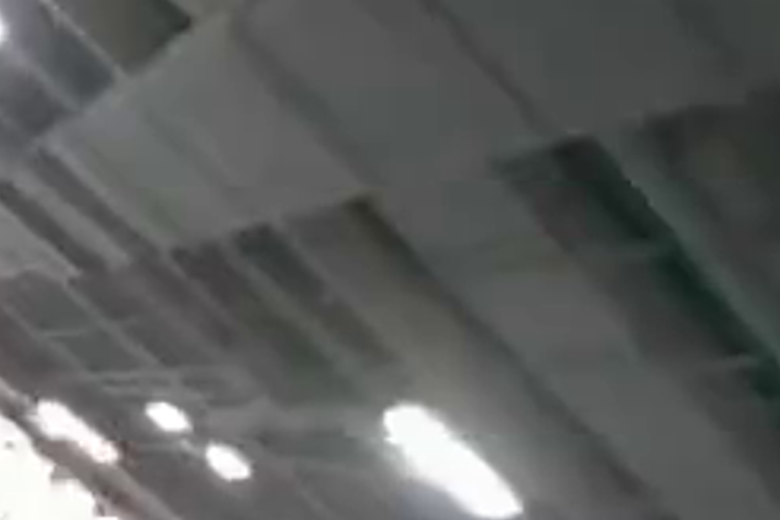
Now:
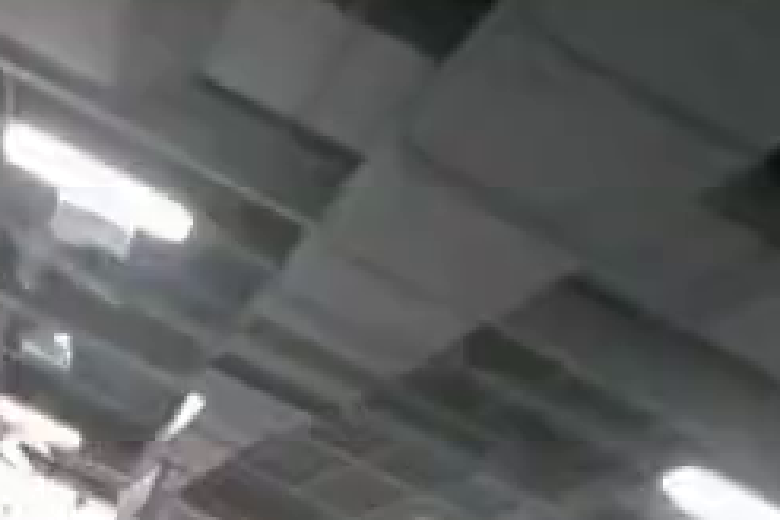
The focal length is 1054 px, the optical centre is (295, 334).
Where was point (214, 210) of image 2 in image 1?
[27, 29]
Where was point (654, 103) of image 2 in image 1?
[480, 60]
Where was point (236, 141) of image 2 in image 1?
out of view
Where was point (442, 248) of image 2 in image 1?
[244, 138]
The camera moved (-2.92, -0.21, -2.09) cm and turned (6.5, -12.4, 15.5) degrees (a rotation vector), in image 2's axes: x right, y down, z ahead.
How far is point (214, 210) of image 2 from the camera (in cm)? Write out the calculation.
Same point in image 1: (27, 29)
Lens distortion: small
With the camera's turn undone = (27, 29) rotated by (-6.5, 12.4, -15.5) degrees = (210, 210)
Shift in x = 210 - 214 = -4 px, too small to triangulate
Depth by eye ≈ 711.8 cm
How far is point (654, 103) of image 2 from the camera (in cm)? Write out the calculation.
Same point in image 1: (480, 60)
Lens distortion: small
With the camera's turn undone = (480, 60) rotated by (-6.5, 12.4, -15.5) degrees = (649, 100)
Shift in x = 649 - 654 = -5 px, too small to triangulate
Depth by eye ≈ 382.1 cm
